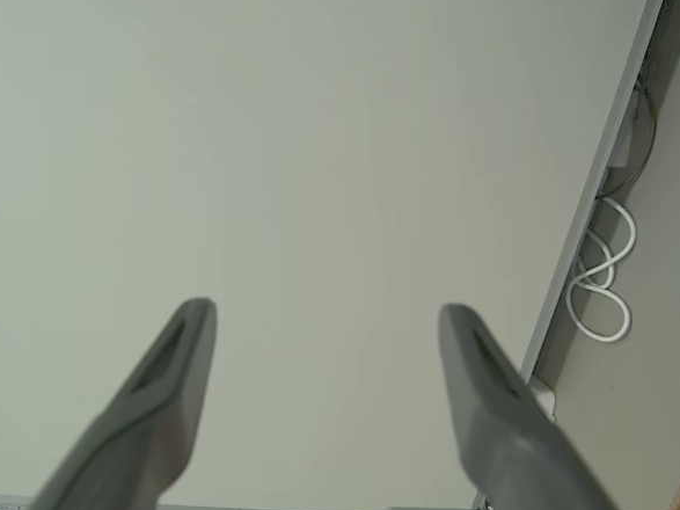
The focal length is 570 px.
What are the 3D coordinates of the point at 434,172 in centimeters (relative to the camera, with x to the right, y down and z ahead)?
(12.2, -10.7, 74.9)

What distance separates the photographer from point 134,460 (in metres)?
0.071

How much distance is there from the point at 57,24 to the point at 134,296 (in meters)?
0.349

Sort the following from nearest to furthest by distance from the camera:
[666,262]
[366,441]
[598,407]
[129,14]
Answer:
[129,14] → [666,262] → [598,407] → [366,441]

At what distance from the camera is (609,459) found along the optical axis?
0.780 m

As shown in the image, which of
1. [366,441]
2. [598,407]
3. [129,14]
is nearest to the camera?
[129,14]

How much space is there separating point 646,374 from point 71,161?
0.781 metres

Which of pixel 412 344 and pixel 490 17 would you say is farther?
pixel 412 344

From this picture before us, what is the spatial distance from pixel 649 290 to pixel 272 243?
50.3 cm

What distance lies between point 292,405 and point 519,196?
1.525ft

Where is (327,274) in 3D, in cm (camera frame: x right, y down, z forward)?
(-2.0, 2.8, 79.8)

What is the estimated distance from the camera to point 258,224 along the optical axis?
0.757 m

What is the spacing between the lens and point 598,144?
29.69 inches

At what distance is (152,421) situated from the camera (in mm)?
76

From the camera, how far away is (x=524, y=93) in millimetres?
718

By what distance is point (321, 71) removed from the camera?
68.4 centimetres

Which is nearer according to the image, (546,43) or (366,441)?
(546,43)

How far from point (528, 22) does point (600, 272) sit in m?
0.384

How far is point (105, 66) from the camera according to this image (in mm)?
659

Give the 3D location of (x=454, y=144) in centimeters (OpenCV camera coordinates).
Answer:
(14.5, -14.0, 73.7)

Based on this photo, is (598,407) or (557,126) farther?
(598,407)

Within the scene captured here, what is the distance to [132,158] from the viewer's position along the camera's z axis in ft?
2.317

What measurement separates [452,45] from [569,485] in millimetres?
686
